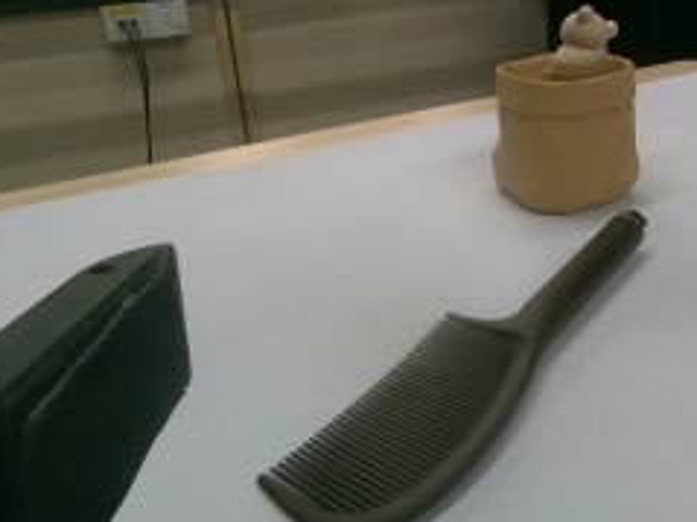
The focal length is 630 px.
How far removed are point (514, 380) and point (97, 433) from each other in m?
0.177

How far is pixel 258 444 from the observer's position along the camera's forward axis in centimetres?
22.4

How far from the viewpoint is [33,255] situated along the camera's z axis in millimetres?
361

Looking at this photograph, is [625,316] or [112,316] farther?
[625,316]

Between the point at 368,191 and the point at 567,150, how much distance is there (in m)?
0.128

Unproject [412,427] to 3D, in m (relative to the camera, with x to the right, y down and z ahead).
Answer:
(0.022, 0.055, 0.213)

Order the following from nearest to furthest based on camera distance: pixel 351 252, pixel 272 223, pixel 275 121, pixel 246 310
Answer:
1. pixel 246 310
2. pixel 351 252
3. pixel 272 223
4. pixel 275 121

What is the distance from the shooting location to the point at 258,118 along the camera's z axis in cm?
158.8

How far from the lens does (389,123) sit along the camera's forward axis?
57.7 cm

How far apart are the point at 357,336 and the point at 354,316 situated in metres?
0.015

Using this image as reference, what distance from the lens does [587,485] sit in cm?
19.4

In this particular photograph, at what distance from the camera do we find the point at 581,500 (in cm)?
18.9

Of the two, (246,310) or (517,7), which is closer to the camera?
(246,310)

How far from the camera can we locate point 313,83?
5.235 ft

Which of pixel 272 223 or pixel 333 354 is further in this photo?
pixel 272 223

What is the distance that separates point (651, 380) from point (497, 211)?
0.153 m

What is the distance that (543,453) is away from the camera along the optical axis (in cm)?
20.6

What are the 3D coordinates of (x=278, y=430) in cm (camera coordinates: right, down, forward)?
(-2.4, 5.9, 22.9)

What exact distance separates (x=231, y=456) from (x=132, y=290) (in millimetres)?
151

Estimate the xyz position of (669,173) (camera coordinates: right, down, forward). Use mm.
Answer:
(207, -56, 386)

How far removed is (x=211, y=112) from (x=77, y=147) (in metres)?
0.302

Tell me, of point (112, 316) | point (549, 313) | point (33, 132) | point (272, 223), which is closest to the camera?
point (112, 316)

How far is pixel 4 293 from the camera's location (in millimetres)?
329
